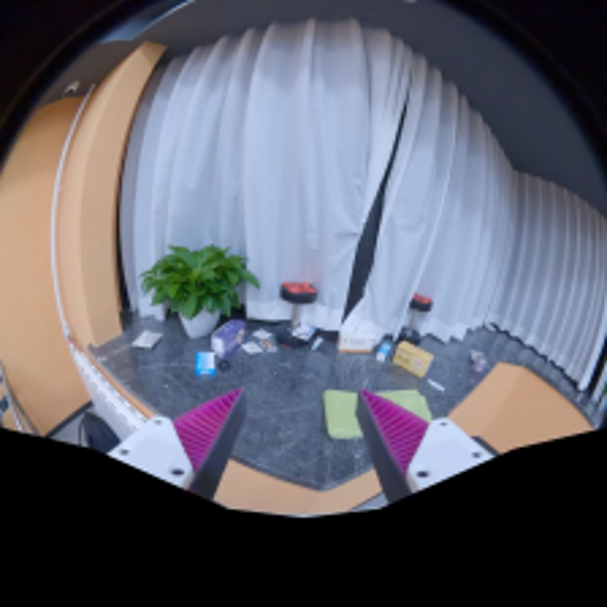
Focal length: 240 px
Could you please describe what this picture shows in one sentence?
A wide-angle view past two gripper fingers shows a dark surface scattered with small items and a leafy potted plant, with long pale curtains behind.

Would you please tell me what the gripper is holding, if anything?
Nothing; it looks empty

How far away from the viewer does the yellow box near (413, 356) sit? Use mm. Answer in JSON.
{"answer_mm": 954}

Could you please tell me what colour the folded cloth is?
Light green

